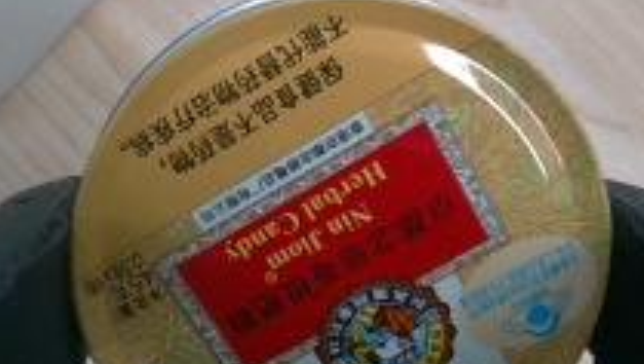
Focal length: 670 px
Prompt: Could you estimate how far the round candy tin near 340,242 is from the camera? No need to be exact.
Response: Approximately 75 mm.

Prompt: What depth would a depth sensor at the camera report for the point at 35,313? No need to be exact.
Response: Close to 71 mm.

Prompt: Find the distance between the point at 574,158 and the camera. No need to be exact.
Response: It's roughly 77 mm from the lens.

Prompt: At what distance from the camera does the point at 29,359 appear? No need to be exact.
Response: That's 70 mm.

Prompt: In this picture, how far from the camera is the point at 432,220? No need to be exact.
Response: Roughly 76 mm from the viewpoint.

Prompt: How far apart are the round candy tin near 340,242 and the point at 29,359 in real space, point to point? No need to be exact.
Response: Around 36 mm.

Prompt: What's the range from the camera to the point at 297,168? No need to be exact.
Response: Roughly 74 mm.

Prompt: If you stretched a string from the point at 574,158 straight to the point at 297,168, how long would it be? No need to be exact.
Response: They're about 31 mm apart.

